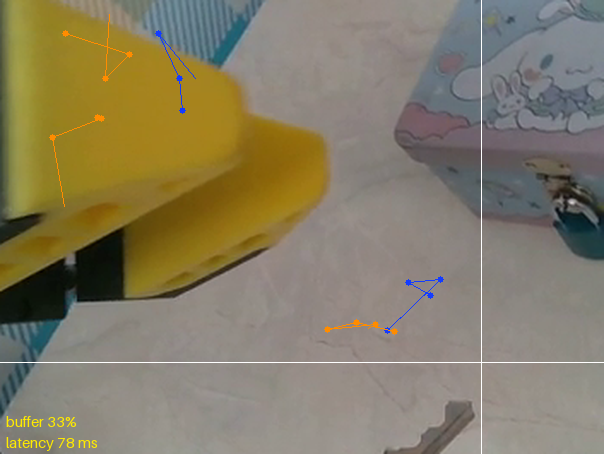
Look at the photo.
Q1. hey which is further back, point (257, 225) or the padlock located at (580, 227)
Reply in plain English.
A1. My answer is the padlock located at (580, 227).

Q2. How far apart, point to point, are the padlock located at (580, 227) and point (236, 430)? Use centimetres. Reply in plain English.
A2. ~24.2 cm

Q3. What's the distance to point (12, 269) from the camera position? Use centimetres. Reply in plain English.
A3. It's roughly 11.8 cm from the lens.

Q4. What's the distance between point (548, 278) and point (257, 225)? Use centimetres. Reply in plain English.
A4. 21.1 cm

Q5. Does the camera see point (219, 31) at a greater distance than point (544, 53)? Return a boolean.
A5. true

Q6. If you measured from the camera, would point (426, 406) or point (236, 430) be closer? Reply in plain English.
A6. Going with point (426, 406).

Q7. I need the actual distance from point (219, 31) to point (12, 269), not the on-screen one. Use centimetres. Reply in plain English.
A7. Approximately 70.4 cm.

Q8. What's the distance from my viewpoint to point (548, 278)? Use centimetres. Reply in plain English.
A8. I'd say 32.5 cm.

